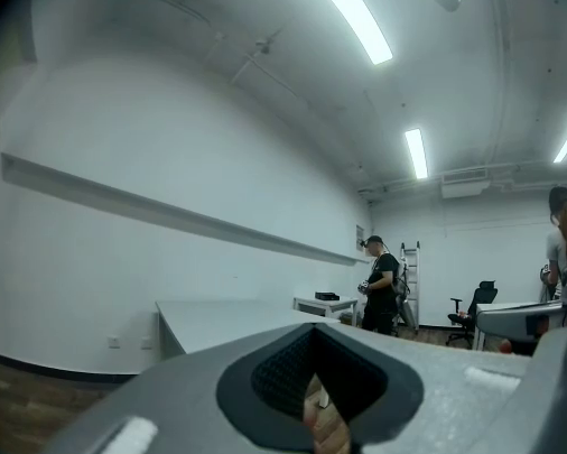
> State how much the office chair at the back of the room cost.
The photo can't tell me what the chair cost.
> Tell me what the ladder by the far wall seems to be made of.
Metal, probably aluminium
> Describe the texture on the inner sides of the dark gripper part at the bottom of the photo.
The inner sides have a fine, mesh-like texture of small repeated marks.
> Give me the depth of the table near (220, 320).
Approximately 3.0 feet
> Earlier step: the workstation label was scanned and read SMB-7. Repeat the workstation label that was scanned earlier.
The workstation label scanned earlier was SMB-7.
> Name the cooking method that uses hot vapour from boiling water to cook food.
Steaming
